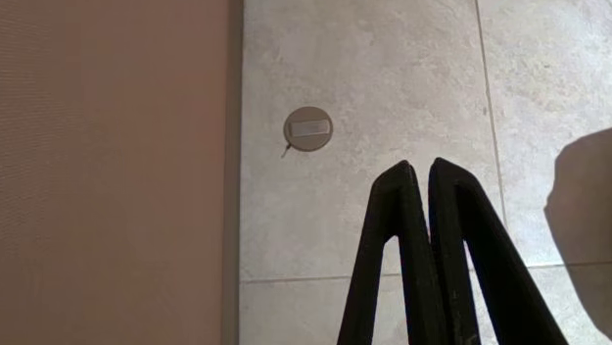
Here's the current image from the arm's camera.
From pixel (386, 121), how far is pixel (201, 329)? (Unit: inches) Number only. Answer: 13.5
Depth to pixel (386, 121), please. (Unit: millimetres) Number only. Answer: 765
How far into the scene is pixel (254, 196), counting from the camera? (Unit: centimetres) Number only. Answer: 74.4
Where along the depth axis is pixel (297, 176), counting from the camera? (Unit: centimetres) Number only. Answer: 74.8
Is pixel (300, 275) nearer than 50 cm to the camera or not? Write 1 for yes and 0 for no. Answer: 0
